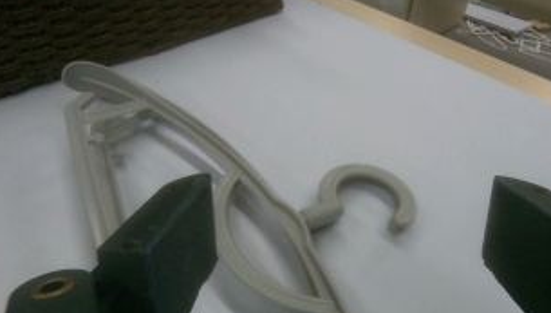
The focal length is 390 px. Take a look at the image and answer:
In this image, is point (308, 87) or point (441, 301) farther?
point (308, 87)

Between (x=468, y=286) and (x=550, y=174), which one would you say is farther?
(x=550, y=174)

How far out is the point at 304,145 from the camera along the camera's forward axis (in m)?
0.31

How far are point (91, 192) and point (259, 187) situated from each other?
0.11 m

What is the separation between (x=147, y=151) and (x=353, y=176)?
15.6 cm

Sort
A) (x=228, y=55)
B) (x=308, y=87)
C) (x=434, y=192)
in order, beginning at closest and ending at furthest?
(x=434, y=192)
(x=308, y=87)
(x=228, y=55)

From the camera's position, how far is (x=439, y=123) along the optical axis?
336 mm

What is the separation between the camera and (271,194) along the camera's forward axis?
0.839ft

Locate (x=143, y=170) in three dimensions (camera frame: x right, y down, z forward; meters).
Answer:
(-0.094, 0.011, 0.292)

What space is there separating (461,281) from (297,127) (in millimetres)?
174

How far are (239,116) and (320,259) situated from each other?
16.3 cm

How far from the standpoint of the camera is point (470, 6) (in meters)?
2.14

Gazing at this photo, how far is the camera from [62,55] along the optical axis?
369mm

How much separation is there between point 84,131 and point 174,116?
63mm

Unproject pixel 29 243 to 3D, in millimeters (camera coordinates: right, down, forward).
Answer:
(-146, 52, 245)

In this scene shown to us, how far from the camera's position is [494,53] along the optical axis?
6.063ft

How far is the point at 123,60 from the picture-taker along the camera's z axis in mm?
407

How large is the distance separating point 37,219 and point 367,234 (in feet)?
0.69

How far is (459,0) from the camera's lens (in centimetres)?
196.1

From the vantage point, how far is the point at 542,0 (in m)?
1.35

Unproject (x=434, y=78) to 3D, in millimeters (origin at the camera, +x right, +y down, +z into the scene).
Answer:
(165, -80, 394)

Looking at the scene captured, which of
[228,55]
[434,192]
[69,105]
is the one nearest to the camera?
[434,192]
